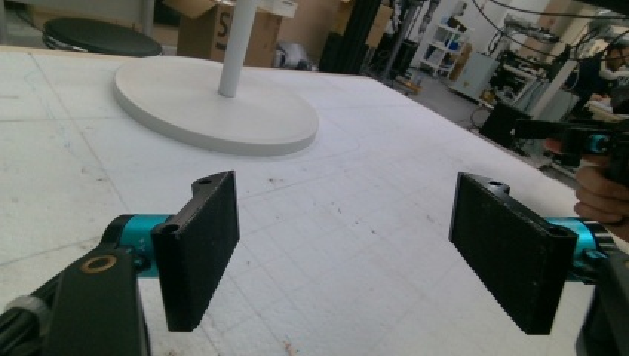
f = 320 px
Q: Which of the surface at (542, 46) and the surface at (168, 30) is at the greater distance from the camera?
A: The surface at (542, 46).
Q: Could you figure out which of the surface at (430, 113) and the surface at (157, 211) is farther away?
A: the surface at (430, 113)
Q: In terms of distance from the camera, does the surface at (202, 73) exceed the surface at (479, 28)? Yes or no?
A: no
